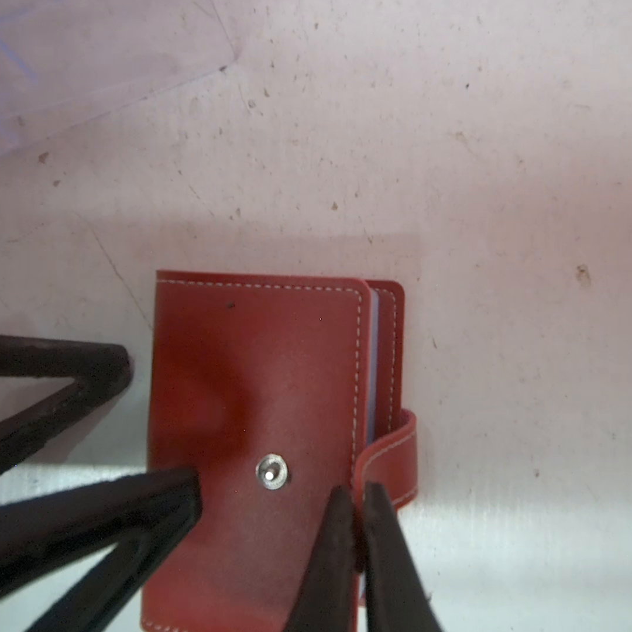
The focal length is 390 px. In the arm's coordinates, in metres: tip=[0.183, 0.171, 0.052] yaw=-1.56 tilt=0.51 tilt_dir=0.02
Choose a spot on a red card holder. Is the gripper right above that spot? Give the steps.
Red card holder: pixel (264, 384)
Going straight down, the gripper lands at: (348, 481)
Offset right in the picture ≈ -0.024 m
Offset up in the picture ≈ 0.024 m
Picture right, in the arm's axes = (cos(yaw), sin(yaw)) = (cos(-1.56), sin(-1.56)) = (0.011, -1.000)
Picture up, in the arm's axes = (-sin(yaw), cos(yaw)) = (1.000, 0.011)
Move = offset right · picture right + offset up · picture up = -0.024 · (0.011, -1.000) + 0.024 · (1.000, 0.011) = (0.024, 0.024) m
Target = tip + move = (0.183, 0.171) + (0.024, 0.024) = (0.207, 0.195) m
Distance to move = √(0.024² + 0.024²) = 0.034 m
Lined up (within 0.02 m)? 0.034 ≥ 0.02, so no
